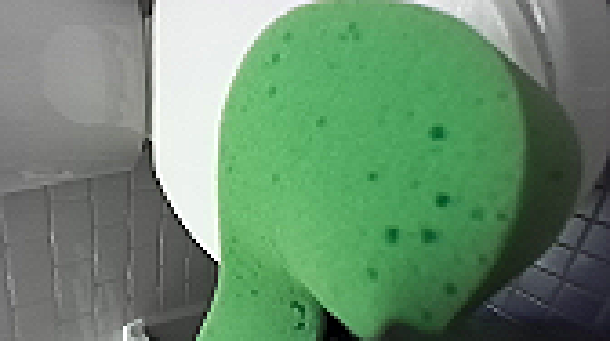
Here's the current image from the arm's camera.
- depth order the point at [190, 190] vs the point at [74, 212] - farther: The point at [74, 212]
- depth order the point at [30, 85] vs the point at [201, 99] - farther: The point at [30, 85]
- depth order the point at [67, 34] vs the point at [208, 16] - farther: The point at [67, 34]
- estimated depth of the point at [96, 302]: 79.9 cm
- the point at [190, 190] → the point at [201, 99] length: 11.8 cm
